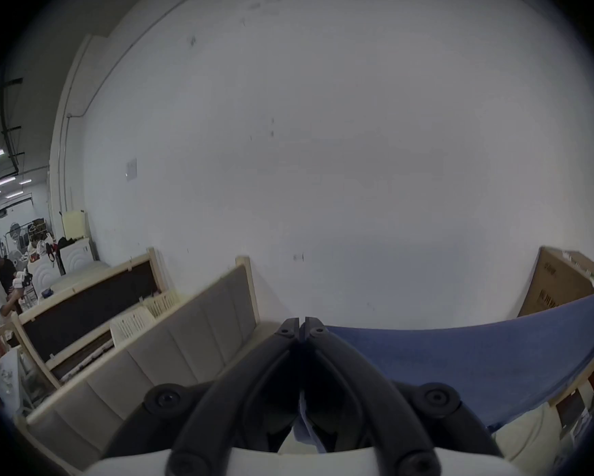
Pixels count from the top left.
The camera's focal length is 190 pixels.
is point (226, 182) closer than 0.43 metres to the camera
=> no
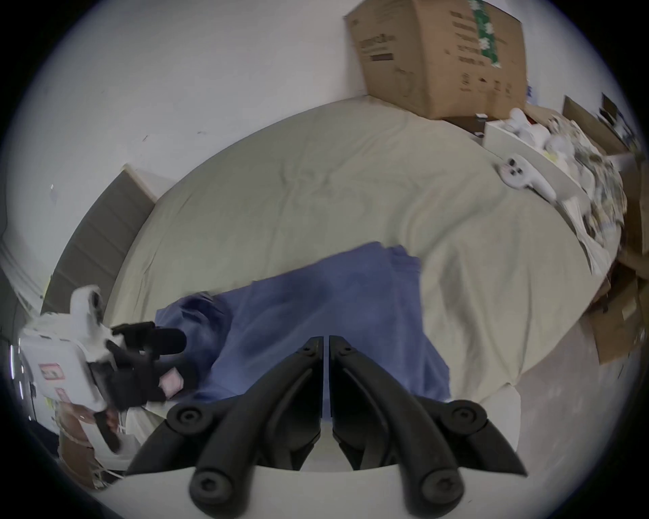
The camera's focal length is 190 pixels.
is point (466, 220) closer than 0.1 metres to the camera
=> no
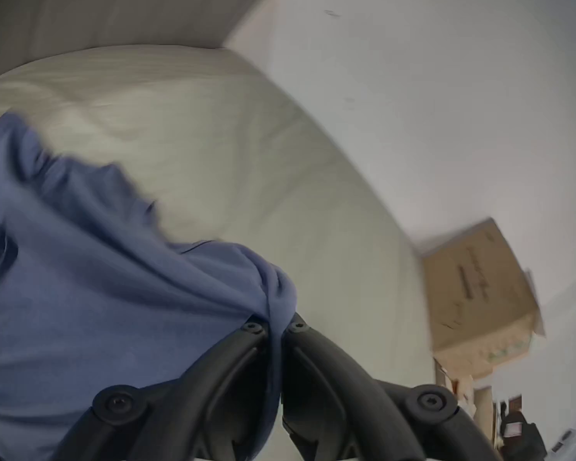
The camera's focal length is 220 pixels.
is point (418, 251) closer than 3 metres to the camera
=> yes
